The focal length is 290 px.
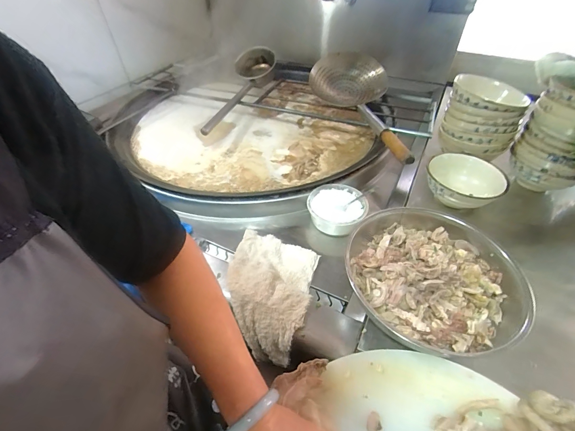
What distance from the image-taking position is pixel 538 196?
22.12 inches

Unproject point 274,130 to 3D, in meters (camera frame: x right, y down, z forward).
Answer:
(-0.042, -0.281, 0.946)

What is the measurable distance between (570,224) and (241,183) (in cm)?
72.9

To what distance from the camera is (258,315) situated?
0.502 meters

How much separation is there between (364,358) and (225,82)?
3.081 ft

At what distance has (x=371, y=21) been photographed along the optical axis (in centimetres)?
68.8

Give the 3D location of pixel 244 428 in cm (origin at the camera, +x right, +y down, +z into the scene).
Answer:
(-4.7, 23.3, 31.3)

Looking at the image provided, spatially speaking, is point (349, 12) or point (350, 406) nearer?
point (350, 406)

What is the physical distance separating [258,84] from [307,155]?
35.8 cm

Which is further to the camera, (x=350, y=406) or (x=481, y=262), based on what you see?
(x=481, y=262)

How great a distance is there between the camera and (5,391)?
4.57 inches

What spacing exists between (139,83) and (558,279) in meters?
1.228

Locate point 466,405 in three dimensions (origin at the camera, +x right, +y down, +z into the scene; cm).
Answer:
(22.1, 23.5, 35.4)

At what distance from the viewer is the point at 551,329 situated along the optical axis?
43.4 centimetres

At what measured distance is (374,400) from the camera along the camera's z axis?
0.374 meters

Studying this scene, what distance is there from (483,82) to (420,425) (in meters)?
0.561

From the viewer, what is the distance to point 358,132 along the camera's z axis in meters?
0.849

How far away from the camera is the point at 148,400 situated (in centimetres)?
21.4

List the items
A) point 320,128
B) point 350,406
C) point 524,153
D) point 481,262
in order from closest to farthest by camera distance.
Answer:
point 350,406
point 481,262
point 524,153
point 320,128

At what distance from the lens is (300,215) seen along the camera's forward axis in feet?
2.410

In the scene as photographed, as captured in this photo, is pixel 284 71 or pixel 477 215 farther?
pixel 284 71

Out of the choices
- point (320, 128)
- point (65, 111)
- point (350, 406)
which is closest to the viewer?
point (65, 111)

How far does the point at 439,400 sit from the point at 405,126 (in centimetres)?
59.6
